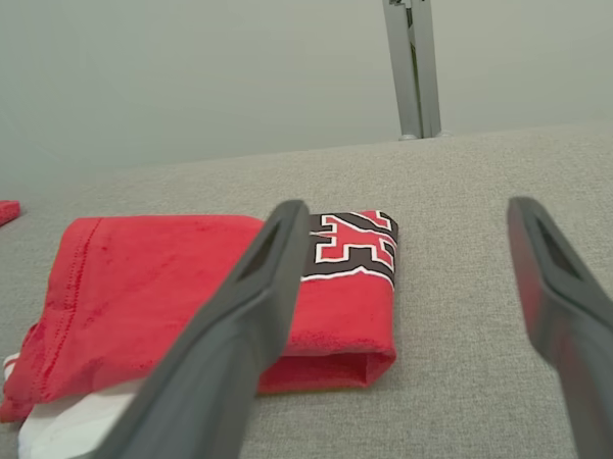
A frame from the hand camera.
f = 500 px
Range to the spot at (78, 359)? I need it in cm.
approximately 29.1 centimeters
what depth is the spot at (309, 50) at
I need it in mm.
approximately 840 millimeters
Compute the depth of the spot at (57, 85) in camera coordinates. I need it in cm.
approximately 99.3 centimeters
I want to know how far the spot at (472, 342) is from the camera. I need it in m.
approximately 0.274 meters
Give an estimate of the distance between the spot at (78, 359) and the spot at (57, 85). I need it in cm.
approximately 85.1 centimeters
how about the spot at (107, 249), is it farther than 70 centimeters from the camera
no
